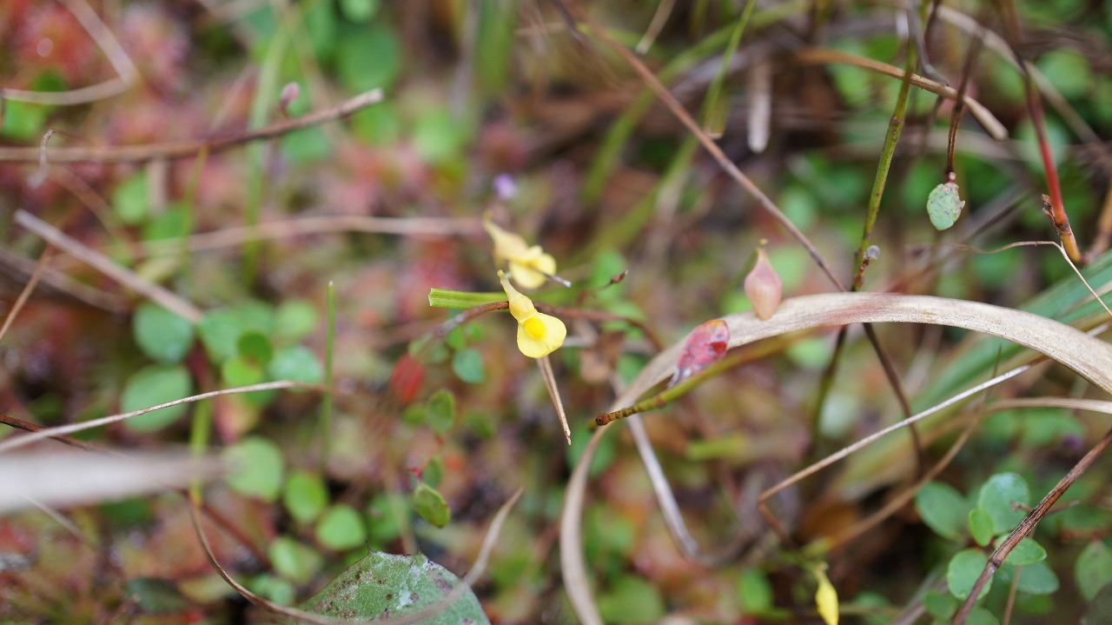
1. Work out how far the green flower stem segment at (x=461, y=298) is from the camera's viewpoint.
6.0 centimetres.
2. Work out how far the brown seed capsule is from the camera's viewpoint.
6.1 centimetres.
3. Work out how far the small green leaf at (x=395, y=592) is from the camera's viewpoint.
5.9 centimetres.
